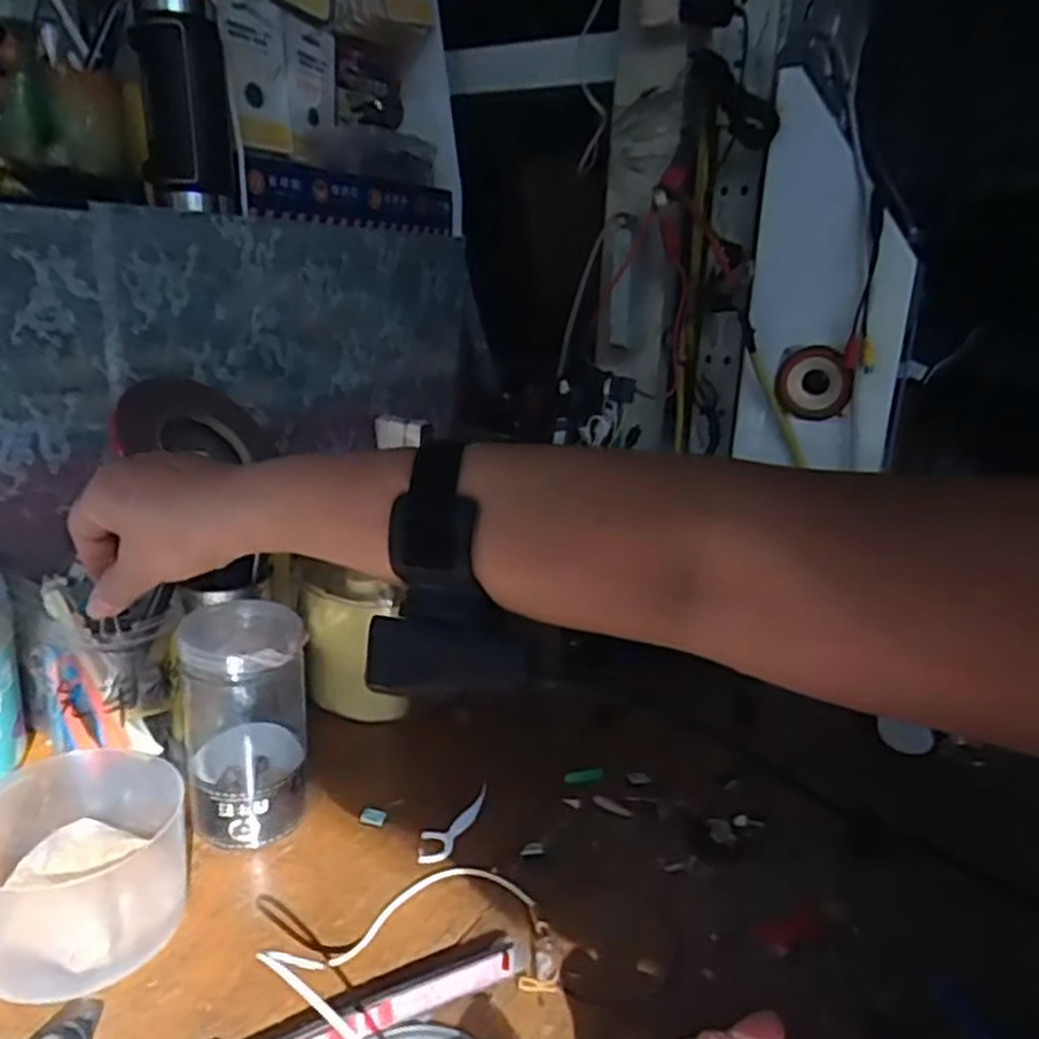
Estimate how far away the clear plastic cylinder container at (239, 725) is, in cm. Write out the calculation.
Endpoints: (241, 599), (239, 850)
Physical size ≈ 14.1 cm
Size in pixels = √((241 - 239)² + (850 - 599)²) = 251 px
Focal length ≈ 780 px
Depth = focal length × physical size / size in pixels = 780 × 14.1 / 251 = 43.8 cm
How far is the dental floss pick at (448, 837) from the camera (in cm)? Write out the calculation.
Endpoints: (485, 784), (418, 864)
Physical size ≈ 6.1 cm
Size in pixels = √((485 - 418)² + (864 - 784)²) = 104 px
Depth = focal length × physical size / size in pixels = 780 × 6.1 / 104 = 45.8 cm
